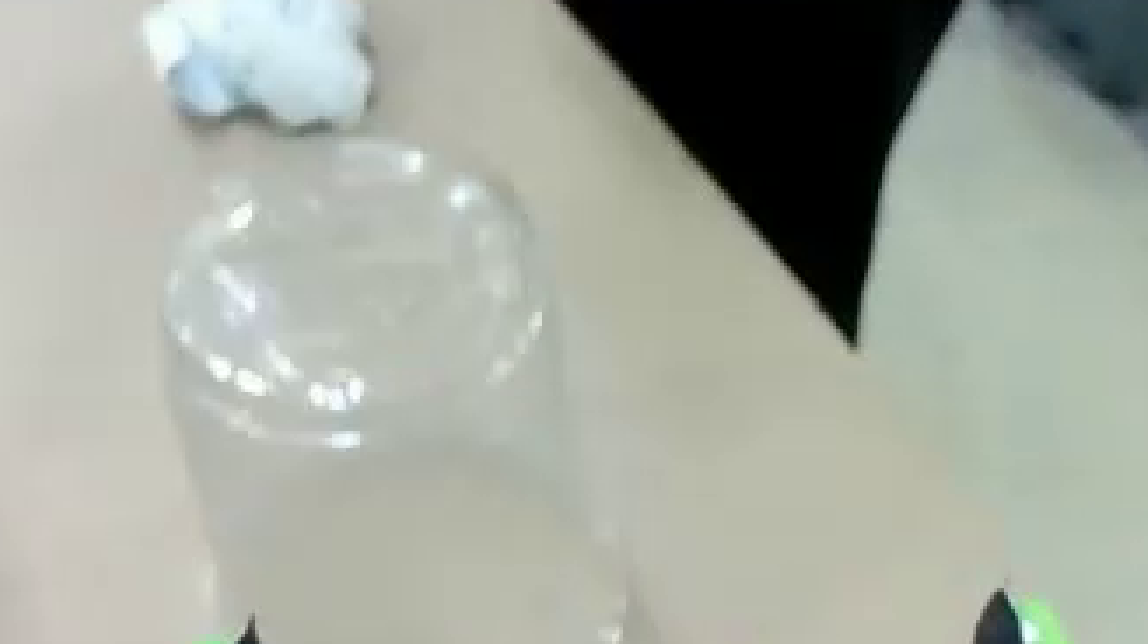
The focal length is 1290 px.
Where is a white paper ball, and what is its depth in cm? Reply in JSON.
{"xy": [264, 29], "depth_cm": 34.0}
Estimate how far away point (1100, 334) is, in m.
1.483
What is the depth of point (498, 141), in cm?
35.2
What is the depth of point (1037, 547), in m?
1.298
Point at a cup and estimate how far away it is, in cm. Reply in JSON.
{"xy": [379, 463], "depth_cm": 17.2}
